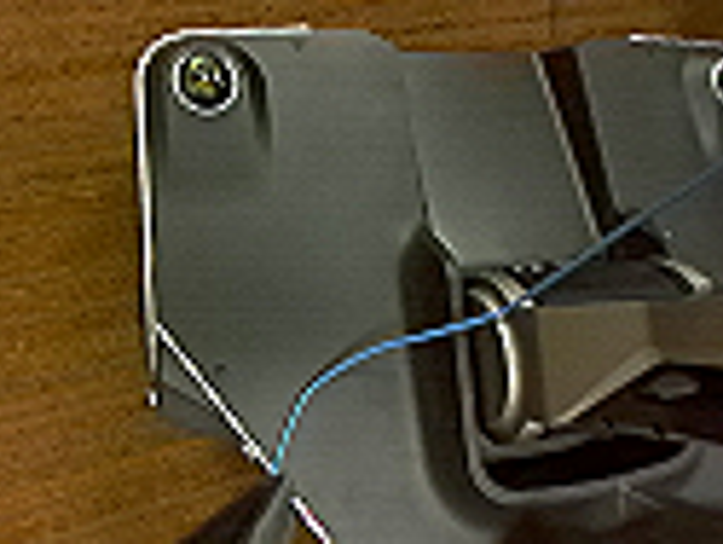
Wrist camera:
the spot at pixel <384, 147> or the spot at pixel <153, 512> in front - The spot at pixel <384, 147>.
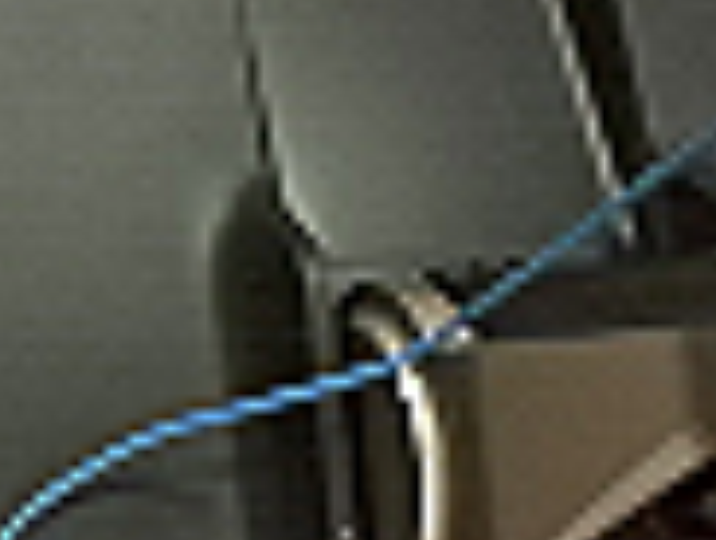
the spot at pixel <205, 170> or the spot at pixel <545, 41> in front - The spot at pixel <205, 170>.
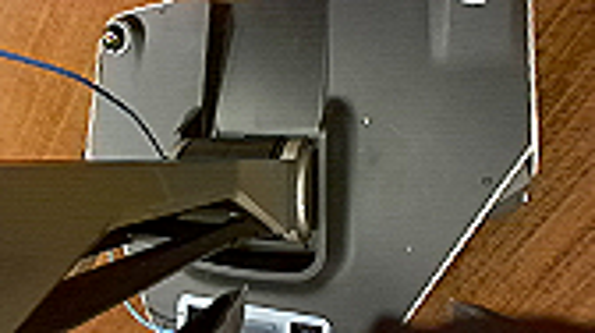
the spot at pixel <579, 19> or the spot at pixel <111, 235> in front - The spot at pixel <111, 235>.
